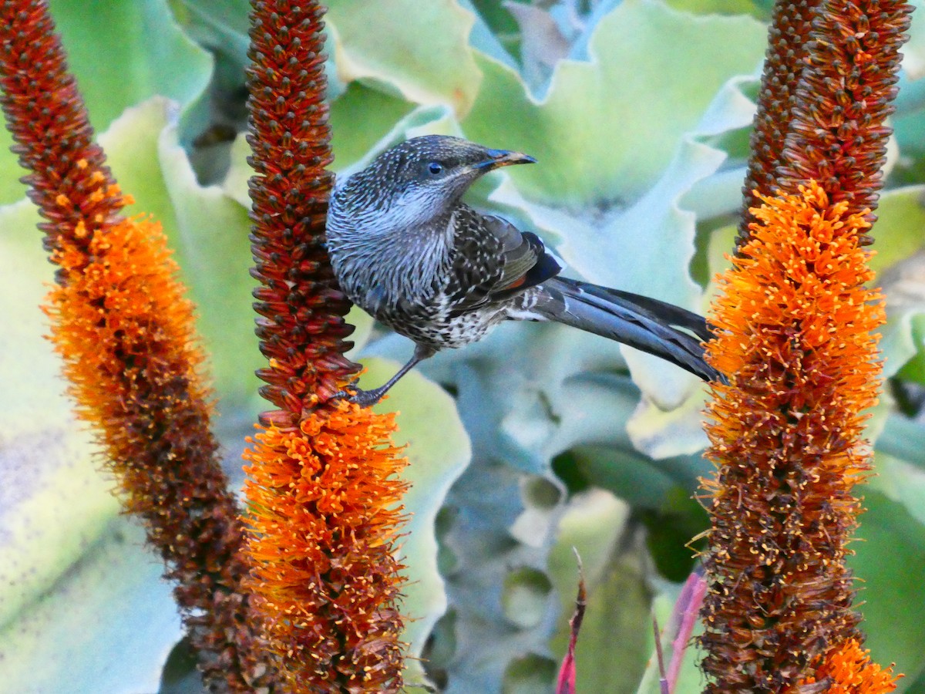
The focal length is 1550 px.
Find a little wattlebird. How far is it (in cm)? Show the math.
Pixel: (472, 263)
Edge pixels: (330, 204), (718, 376)
Size in pixels = √((718 - 330)² + (376 - 204)²) = 424 px
Physical size ≈ 23.0 cm
Depth = focal length × physical size / size in pixels = 1550 × 23.0 / 424 = 84.1 cm
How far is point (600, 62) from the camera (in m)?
0.999
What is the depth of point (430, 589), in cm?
84.2
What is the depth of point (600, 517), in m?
1.057
